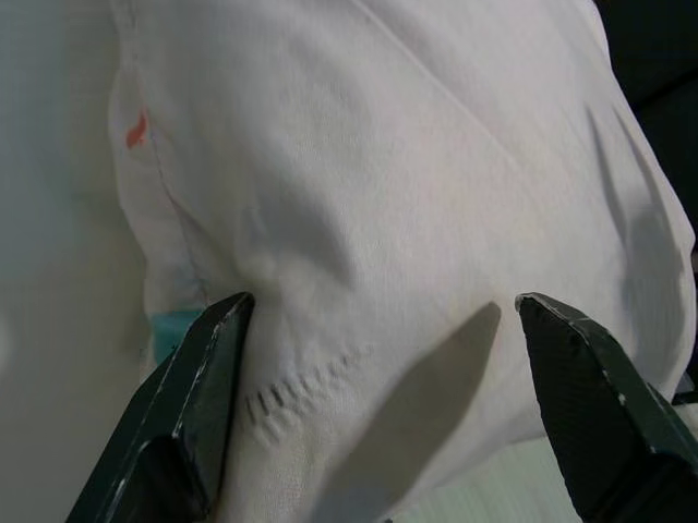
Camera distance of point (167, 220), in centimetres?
about 11.3 centimetres
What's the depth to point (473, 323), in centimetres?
about 10.8 centimetres
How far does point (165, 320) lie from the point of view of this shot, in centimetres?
about 11.1 centimetres
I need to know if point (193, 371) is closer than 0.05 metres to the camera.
nope
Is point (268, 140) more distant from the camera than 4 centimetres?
yep
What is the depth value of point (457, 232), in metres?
about 0.105 metres
